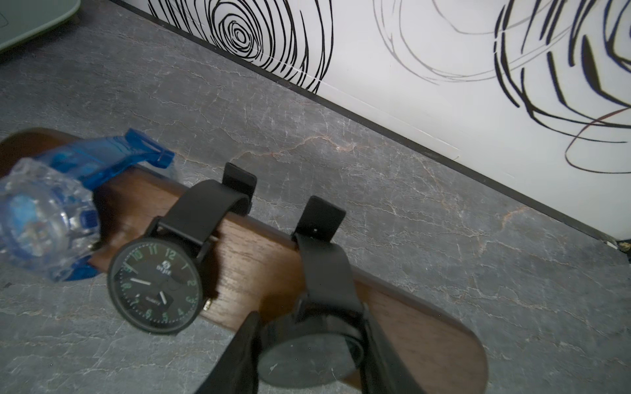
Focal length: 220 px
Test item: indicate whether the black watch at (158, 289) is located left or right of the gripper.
left
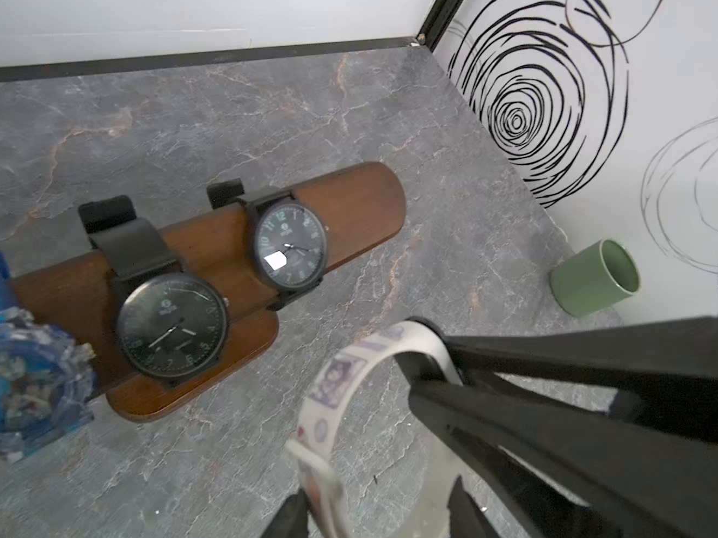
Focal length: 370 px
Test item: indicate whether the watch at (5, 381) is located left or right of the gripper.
left
